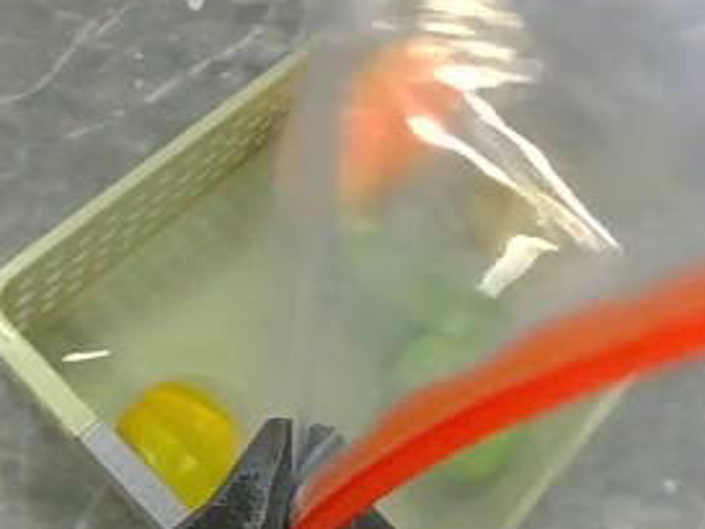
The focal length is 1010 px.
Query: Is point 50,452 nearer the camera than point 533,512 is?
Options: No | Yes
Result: Yes
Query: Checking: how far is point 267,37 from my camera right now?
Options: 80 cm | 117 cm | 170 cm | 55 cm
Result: 55 cm
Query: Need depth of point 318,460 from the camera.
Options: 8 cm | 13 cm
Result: 13 cm
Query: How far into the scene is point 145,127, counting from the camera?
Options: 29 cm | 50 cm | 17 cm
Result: 50 cm
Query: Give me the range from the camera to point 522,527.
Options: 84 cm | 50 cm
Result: 50 cm
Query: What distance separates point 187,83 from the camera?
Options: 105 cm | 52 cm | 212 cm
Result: 52 cm
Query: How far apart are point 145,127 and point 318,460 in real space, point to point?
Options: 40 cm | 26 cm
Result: 40 cm
